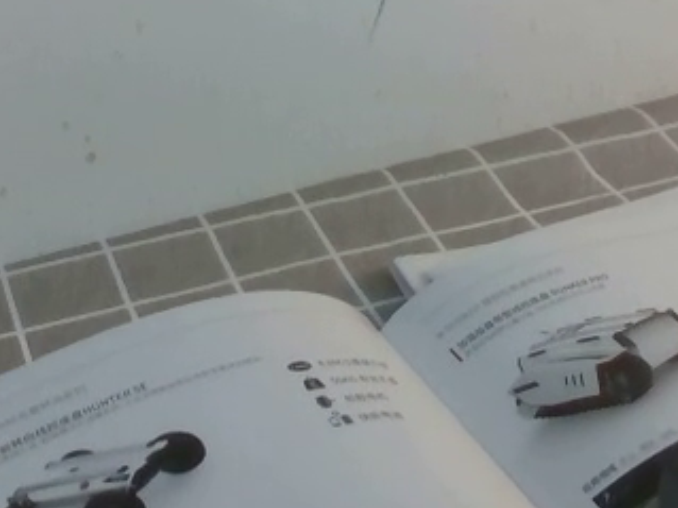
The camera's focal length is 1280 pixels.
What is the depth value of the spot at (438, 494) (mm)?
Around 419mm.
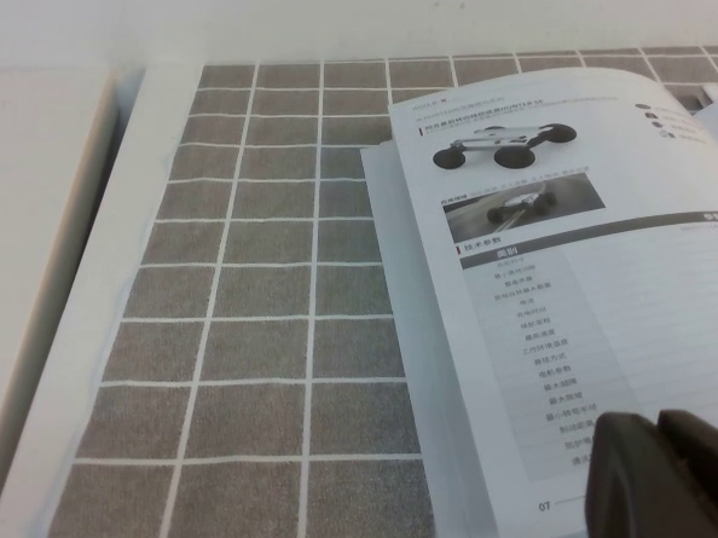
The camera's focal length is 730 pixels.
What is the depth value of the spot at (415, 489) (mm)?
Around 282mm.
